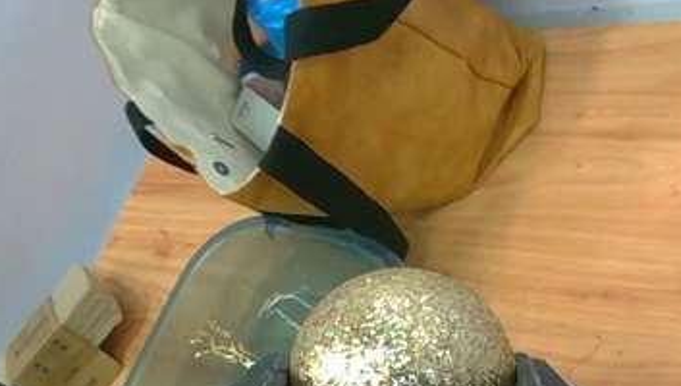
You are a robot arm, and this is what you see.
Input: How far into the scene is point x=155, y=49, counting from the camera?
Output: I'd estimate 0.717 metres.
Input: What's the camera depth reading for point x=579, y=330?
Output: Roughly 0.611 metres from the viewpoint.
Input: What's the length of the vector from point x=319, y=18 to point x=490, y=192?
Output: Close to 0.245 metres.
